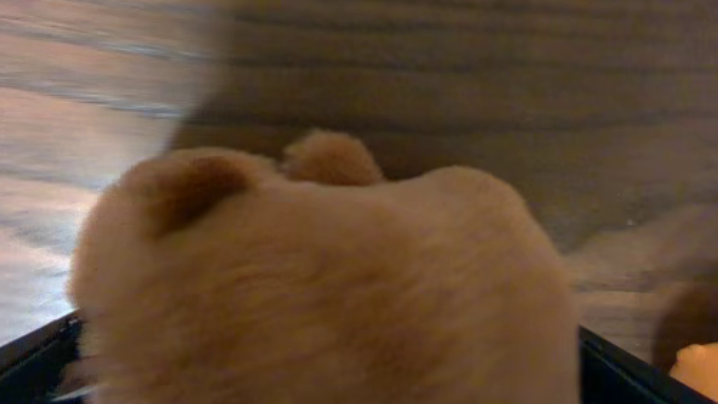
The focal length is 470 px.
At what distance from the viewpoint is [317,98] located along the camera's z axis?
12.5cm

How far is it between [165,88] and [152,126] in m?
0.01

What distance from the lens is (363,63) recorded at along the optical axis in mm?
124

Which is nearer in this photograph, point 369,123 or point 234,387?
point 234,387

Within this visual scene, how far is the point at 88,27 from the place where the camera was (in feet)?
0.38

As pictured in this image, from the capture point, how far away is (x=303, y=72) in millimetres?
123

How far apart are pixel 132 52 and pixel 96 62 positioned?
1.0cm

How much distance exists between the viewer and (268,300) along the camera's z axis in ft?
0.25

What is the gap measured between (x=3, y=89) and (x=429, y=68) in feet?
0.38

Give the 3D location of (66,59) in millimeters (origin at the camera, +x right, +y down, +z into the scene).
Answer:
(-78, -38, 116)

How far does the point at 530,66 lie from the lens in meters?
0.13

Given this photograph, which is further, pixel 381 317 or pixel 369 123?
pixel 369 123

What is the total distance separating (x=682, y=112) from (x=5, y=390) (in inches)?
6.67

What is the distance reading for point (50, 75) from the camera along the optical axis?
11.6 centimetres

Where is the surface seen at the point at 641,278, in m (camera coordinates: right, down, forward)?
(0.085, 0.023, 0.148)

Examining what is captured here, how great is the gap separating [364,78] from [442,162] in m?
0.03

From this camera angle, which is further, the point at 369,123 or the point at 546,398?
the point at 369,123

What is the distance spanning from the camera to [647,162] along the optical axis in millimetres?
139

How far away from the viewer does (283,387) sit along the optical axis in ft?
0.24

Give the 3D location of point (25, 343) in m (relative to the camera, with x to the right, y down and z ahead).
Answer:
(-0.058, 0.024, 0.076)

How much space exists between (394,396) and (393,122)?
0.07 m
